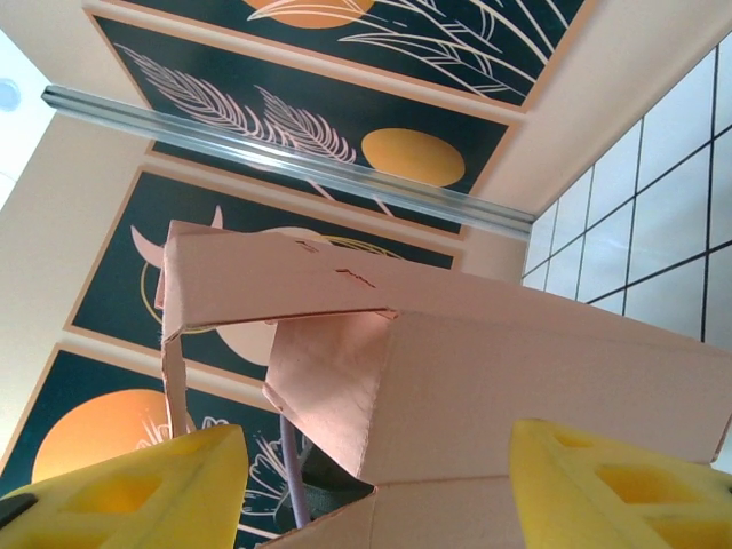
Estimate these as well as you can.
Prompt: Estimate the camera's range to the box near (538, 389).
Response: roughly 4.7 inches

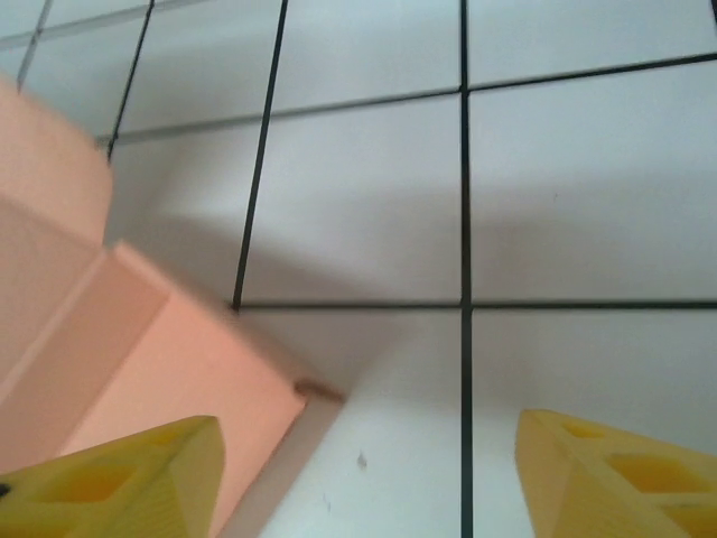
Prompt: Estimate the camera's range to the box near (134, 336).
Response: roughly 8.0 inches

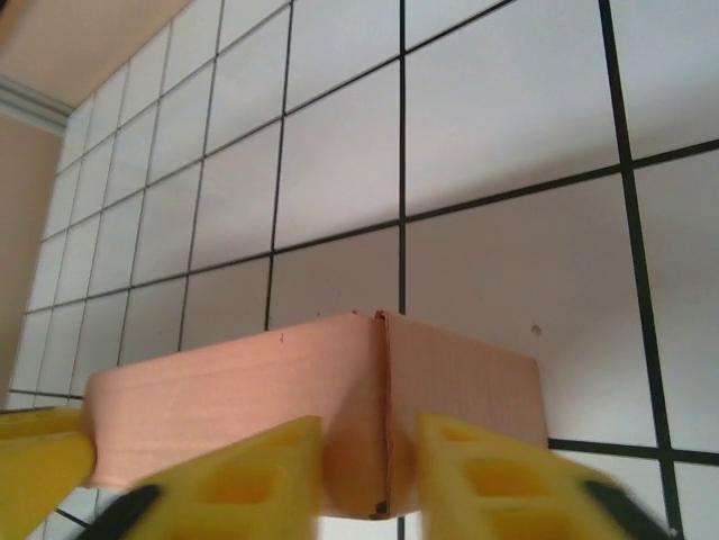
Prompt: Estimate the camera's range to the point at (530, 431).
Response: roughly 5.9 inches

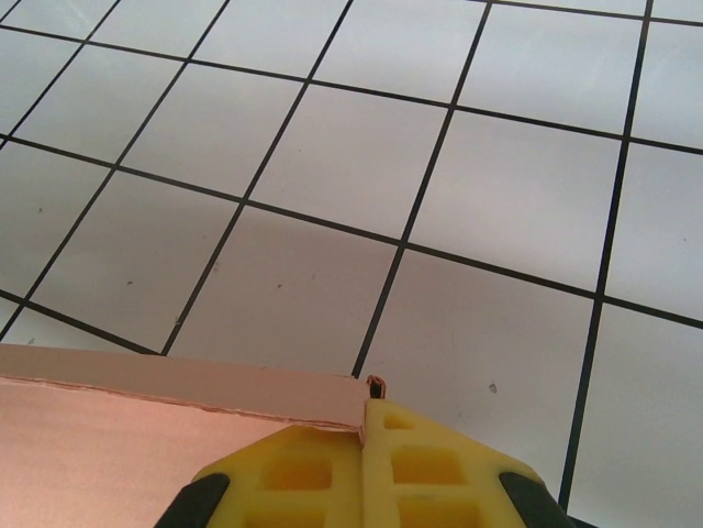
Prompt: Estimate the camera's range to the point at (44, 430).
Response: roughly 4.2 inches

